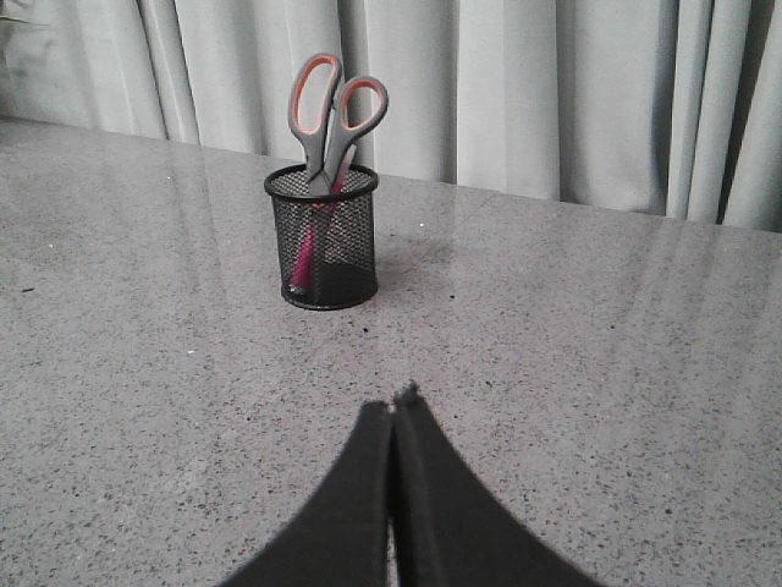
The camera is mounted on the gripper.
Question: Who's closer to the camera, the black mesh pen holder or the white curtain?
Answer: the black mesh pen holder

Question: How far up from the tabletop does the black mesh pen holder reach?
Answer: 92 mm

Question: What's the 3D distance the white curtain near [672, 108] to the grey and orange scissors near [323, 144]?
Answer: 383 mm

